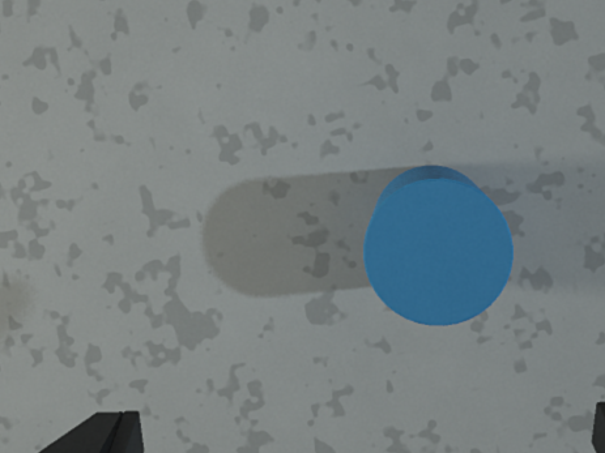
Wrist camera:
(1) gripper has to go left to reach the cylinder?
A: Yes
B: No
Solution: B: No
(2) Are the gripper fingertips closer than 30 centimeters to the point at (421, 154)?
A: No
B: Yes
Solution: B: Yes
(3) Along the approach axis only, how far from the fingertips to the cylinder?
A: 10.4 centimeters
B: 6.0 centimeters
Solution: A: 10.4 centimeters
